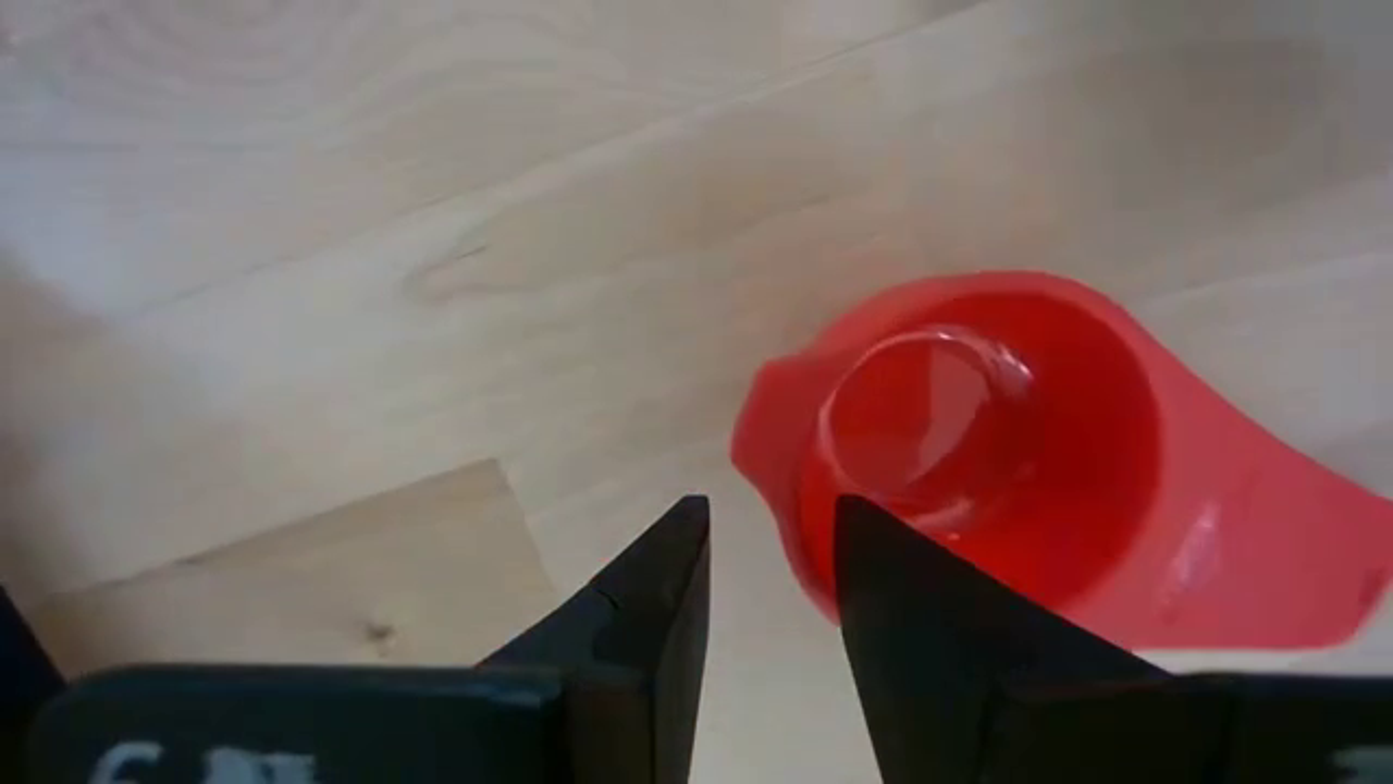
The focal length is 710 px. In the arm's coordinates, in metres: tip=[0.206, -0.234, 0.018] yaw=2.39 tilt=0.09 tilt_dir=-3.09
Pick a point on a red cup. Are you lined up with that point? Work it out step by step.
Red cup: pixel (980, 447)
Going straight down, the gripper lands at: (748, 463)
Offset right in the picture ≈ 0.045 m
Offset up in the picture ≈ 0.002 m
Picture right, in the arm's axes = (cos(yaw), sin(yaw)) = (cos(2.39), sin(2.39)) = (-0.731, 0.683)
Picture up, in the arm's axes = (-sin(yaw), cos(yaw)) = (-0.683, -0.731)
Move = offset right × picture right + offset up × picture up = 0.045 × (-0.731, 0.683) + 0.002 × (-0.683, -0.731) = (-0.034, 0.029) m
Target = tip + move = (0.206, -0.234) + (-0.034, 0.029) = (0.172, -0.205) m
Distance to move = √((-0.034)² + 0.029²) = 0.045 m
Lined up (within 0.02 m)? 0.045 ≥ 0.02, so no
